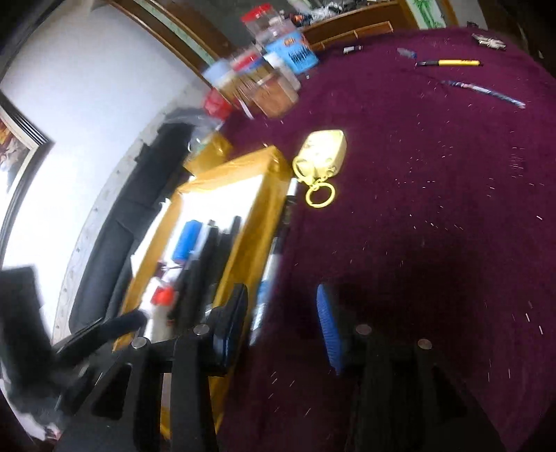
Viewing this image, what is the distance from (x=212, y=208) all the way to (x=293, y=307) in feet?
0.682

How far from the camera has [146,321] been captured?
6.23 inches

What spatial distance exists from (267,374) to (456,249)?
17.1cm

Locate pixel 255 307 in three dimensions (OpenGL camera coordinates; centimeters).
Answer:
(-2.0, -6.3, -17.8)

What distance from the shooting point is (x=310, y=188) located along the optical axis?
21.7 cm

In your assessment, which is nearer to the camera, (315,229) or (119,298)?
(315,229)

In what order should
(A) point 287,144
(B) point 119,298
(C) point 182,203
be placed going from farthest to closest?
(B) point 119,298, (C) point 182,203, (A) point 287,144

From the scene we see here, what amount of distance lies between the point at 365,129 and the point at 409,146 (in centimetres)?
6.5

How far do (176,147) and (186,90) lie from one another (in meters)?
0.682

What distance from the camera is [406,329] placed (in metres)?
0.109

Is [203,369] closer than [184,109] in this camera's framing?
Yes

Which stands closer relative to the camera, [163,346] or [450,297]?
[163,346]

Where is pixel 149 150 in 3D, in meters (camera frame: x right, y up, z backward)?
(-0.844, 0.549, -1.131)

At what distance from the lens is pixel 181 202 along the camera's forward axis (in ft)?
1.179

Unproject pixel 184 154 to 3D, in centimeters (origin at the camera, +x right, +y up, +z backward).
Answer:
(-60.5, 51.3, -120.4)

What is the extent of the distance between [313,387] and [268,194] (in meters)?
0.172

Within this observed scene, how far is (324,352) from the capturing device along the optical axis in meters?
0.133

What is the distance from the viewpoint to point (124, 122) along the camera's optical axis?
106.2 centimetres

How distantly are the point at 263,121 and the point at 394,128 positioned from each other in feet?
0.935

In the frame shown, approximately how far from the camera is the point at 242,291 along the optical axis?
114 millimetres

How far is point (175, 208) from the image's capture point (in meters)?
0.350

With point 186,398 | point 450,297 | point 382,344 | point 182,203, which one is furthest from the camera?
point 182,203

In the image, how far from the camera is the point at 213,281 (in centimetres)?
20.9
